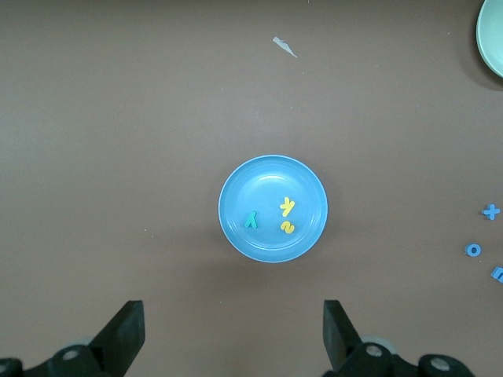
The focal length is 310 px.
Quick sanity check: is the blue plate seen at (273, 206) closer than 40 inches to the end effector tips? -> Yes
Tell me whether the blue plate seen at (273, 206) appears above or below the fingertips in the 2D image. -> Above
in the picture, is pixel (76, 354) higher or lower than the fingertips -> Lower
